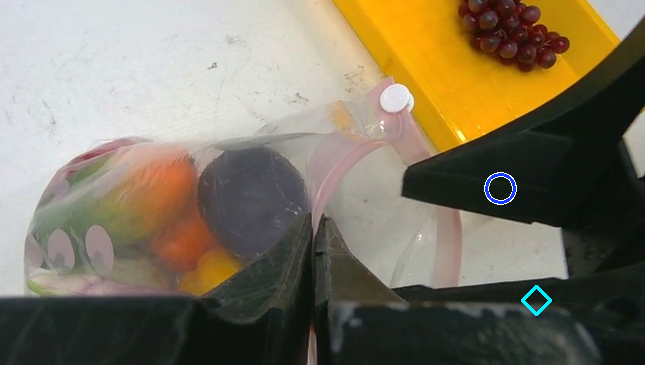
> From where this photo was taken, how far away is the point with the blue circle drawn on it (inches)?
7.4
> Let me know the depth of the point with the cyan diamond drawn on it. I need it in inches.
4.6
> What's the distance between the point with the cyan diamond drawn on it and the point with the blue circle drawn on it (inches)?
3.2
